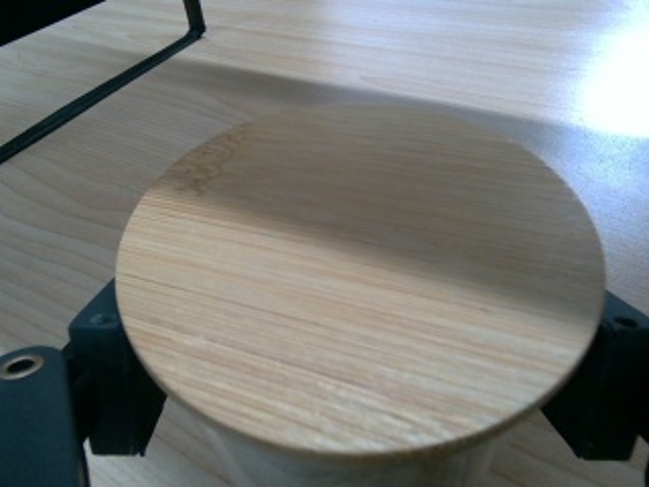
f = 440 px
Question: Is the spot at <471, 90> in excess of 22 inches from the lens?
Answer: No

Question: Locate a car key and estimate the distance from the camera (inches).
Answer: Can't see any car key

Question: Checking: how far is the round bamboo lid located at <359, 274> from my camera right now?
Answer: 2.1 inches

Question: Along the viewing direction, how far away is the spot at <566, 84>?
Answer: 10.2 inches

